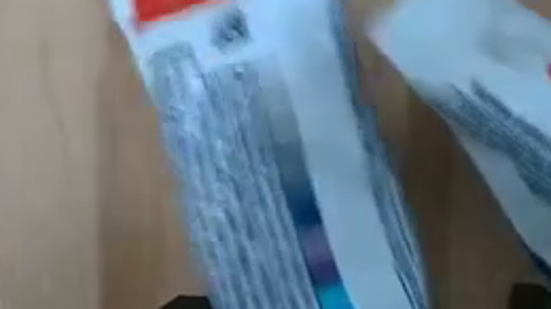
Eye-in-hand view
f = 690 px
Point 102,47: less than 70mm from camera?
no
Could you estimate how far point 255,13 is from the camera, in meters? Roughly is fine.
0.10m
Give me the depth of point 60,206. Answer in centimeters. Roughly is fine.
11cm
